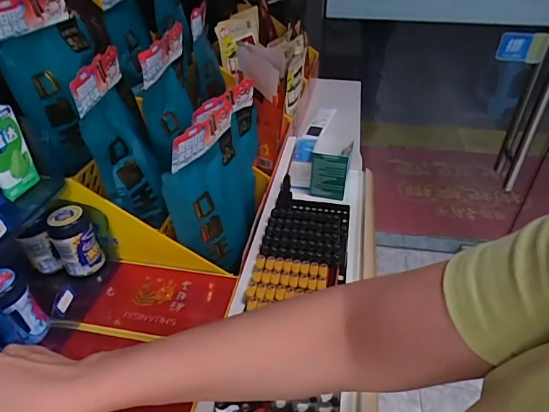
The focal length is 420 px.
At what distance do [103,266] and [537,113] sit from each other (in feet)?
6.035

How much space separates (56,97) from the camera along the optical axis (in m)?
0.516

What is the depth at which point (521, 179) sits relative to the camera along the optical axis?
2133mm

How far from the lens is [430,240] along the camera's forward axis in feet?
6.506

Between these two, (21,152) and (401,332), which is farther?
(21,152)

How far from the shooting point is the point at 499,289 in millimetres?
236

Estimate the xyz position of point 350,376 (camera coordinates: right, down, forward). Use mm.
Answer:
(58, 130, 322)

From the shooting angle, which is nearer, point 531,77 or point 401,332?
point 401,332

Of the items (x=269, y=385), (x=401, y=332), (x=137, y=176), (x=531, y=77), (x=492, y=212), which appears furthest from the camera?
(x=492, y=212)

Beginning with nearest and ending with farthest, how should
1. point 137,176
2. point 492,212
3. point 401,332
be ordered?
point 401,332 < point 137,176 < point 492,212

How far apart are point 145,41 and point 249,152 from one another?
0.292 m

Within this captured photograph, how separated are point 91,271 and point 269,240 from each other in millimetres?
232

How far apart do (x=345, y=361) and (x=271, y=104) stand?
551 millimetres

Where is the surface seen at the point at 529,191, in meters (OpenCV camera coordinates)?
(1.334, -0.077, 2.222)

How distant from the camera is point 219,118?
1.818 ft

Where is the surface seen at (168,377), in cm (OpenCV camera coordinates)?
(-8.1, 13.2, 32.2)

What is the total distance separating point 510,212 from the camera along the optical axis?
229.4 centimetres

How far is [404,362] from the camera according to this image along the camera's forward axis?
0.297 metres

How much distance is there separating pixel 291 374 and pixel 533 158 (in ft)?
7.175

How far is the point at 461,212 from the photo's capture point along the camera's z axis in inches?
90.60

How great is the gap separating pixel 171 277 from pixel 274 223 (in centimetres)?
16.3

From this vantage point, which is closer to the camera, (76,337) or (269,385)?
(269,385)

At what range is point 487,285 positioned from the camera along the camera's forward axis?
0.243m
